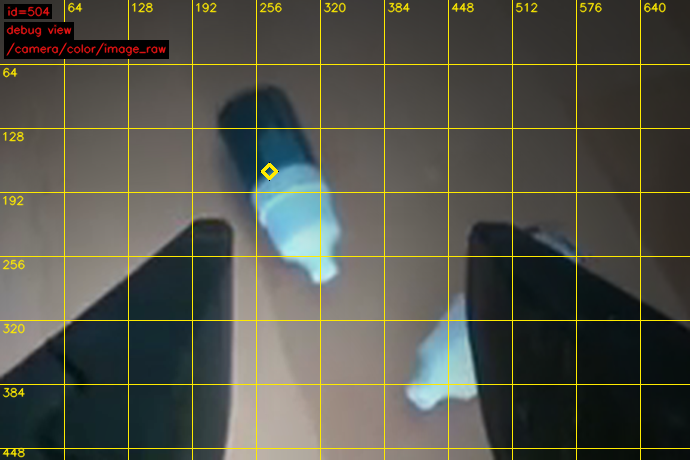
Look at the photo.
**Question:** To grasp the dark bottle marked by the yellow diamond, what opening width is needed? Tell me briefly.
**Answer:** Just about 18 millimetres.

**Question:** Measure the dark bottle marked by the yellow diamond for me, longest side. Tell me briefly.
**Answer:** My estimate is 49 millimetres.

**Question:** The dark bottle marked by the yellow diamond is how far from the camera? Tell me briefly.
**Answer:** I'd estimate 229 millimetres.

